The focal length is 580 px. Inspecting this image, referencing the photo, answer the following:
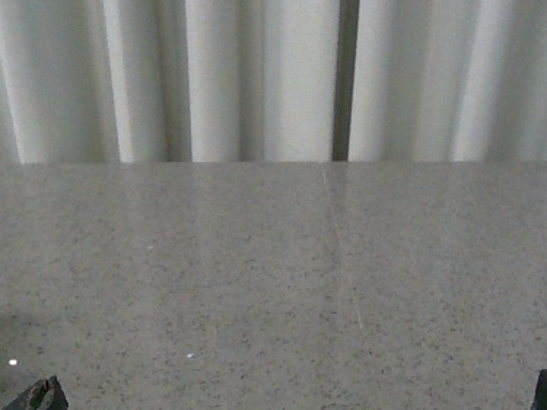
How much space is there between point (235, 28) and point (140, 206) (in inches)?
8.83

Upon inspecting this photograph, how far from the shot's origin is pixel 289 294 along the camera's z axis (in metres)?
0.419

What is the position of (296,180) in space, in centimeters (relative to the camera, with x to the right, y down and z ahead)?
(2.3, -2.5, 61.1)

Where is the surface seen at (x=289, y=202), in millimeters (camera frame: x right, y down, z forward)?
(15, -2, 563)

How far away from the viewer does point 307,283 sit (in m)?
0.433

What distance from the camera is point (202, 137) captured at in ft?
2.212

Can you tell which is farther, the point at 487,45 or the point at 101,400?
the point at 487,45

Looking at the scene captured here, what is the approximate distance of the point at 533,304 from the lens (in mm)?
414

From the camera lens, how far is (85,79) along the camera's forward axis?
2.221ft

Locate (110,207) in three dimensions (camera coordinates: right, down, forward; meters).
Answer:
(-0.156, 0.003, 0.547)

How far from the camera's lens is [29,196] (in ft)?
1.860

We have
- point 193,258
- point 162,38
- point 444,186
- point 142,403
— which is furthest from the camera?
point 162,38

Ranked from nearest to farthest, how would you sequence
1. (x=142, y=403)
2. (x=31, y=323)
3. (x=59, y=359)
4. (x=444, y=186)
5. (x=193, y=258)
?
1. (x=142, y=403)
2. (x=59, y=359)
3. (x=31, y=323)
4. (x=193, y=258)
5. (x=444, y=186)

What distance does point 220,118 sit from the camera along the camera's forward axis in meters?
0.666

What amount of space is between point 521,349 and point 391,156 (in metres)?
0.372

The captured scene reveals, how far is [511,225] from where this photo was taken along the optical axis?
0.530 m

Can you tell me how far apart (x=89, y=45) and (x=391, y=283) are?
0.442 meters

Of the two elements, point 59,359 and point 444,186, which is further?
point 444,186

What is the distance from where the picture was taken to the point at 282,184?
603mm

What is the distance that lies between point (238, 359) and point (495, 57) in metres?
0.465

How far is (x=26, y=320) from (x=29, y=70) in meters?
0.350

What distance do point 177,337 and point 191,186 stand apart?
0.252m

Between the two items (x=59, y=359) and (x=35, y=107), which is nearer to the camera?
(x=59, y=359)
